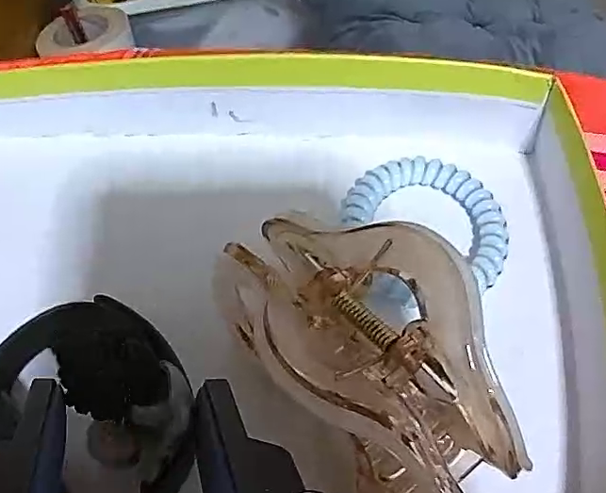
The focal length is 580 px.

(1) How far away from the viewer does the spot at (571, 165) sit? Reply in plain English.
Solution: The camera is 16.8 cm from the spot at (571, 165).
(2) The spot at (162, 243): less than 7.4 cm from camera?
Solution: nope
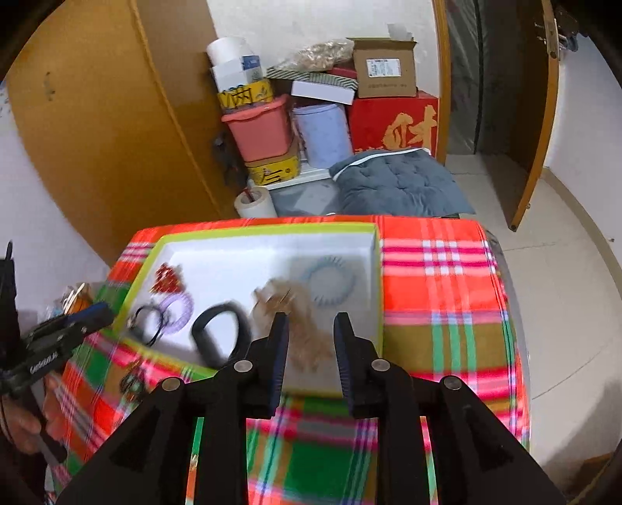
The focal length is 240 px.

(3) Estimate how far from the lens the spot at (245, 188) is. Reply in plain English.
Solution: 84.9 cm or so.
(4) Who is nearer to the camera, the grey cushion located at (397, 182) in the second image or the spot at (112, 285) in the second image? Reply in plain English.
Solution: the spot at (112, 285) in the second image
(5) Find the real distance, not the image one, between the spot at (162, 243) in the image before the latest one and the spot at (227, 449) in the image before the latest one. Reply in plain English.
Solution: That's roughly 9.7 cm.
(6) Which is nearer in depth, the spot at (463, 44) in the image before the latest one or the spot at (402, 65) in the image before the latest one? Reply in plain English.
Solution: The spot at (402, 65) in the image before the latest one.
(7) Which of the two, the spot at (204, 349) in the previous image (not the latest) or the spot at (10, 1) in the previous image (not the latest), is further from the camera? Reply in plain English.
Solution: The spot at (10, 1) in the previous image (not the latest) is deeper.
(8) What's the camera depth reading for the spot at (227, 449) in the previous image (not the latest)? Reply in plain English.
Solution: 9.6 cm or so.
